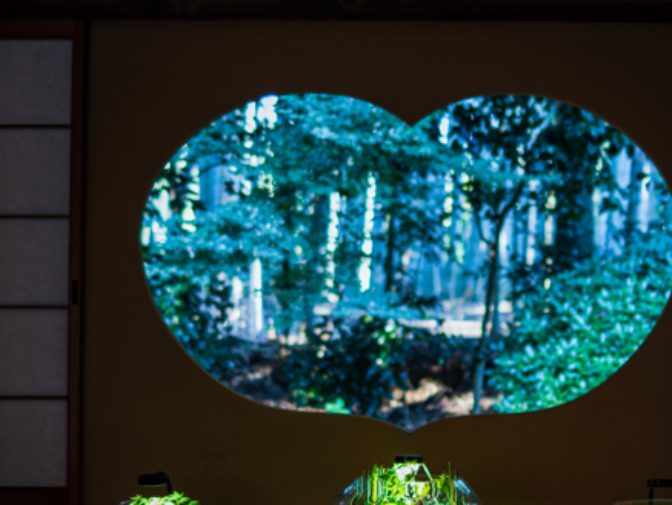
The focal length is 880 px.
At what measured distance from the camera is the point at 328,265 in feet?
20.2

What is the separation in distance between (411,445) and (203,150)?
3.49 metres

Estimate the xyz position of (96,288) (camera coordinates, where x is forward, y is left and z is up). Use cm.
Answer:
(340, 89, -14)

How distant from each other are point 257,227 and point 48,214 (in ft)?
8.96

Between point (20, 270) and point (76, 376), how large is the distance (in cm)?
46

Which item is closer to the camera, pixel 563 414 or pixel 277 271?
pixel 563 414

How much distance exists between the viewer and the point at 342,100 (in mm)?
5937

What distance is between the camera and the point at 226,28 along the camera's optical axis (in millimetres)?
3428

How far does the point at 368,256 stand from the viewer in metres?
6.09

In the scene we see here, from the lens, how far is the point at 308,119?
19.6 feet

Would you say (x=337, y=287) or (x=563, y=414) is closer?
(x=563, y=414)

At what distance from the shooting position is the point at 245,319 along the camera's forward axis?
20.8 ft

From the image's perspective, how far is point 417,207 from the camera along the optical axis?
6082mm

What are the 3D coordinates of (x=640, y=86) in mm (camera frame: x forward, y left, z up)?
(3263, -1147, 624)

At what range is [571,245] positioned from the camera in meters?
6.22

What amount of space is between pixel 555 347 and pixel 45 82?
4.00 m

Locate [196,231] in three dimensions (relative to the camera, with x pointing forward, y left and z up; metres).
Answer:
(6.27, 0.96, 0.14)

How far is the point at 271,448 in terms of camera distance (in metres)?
3.29

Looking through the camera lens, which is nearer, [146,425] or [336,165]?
[146,425]

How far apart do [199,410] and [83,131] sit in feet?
3.70

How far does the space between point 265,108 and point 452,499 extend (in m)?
4.15
